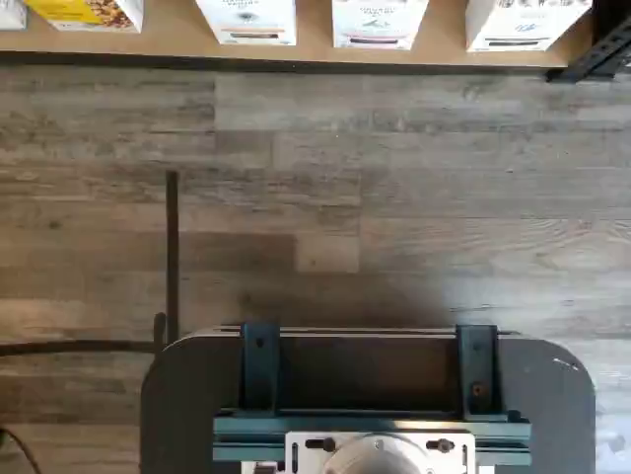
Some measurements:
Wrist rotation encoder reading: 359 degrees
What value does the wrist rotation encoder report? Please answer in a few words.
359 degrees
how far the spot at pixel <314, 355> from the dark mount seen at <370, 394>
Answer in cm. Roughly is fine.
7 cm
Give an estimate of the distance between the spot at pixel <120, 454> and the spot at pixel <550, 453>. Answer in cm. Roughly is fine.
70 cm
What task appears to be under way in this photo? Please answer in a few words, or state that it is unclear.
Unclear; possibly approaching shelved packages
i need the depth for the spot at pixel <194, 86>
Answer in cm. Roughly is fine.
100 cm
What's the range from the camera to the dark mount seen at <370, 394>, in cm? Roughly is fine.
63 cm
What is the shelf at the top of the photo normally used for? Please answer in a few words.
Storing or displaying items
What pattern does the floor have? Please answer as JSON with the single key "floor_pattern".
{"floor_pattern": "wood planks"}
